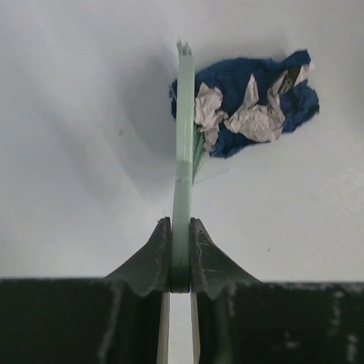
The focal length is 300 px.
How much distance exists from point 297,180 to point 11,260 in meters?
0.308

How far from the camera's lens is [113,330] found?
0.043m

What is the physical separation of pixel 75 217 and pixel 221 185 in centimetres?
15.2

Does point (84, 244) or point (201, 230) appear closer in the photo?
point (201, 230)

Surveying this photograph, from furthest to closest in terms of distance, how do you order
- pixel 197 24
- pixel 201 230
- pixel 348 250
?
pixel 348 250 > pixel 197 24 > pixel 201 230

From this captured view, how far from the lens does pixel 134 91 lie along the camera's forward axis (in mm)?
277

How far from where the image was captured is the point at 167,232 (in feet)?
0.410

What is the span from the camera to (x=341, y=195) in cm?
28.3

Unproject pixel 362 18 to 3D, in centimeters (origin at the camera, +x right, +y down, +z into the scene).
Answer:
(15.6, -14.2, 25.4)

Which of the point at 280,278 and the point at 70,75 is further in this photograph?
the point at 280,278

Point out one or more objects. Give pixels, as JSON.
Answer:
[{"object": "mint-green brush", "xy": [184, 151]}]

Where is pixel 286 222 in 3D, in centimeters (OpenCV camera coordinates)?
(10.3, 4.0, 29.1)

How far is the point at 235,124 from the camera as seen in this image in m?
0.271

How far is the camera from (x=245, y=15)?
25.9cm

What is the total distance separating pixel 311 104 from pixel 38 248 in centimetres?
30.4

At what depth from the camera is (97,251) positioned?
308 mm

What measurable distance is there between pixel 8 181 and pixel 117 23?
0.189 metres

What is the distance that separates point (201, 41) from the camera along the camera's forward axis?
265 millimetres
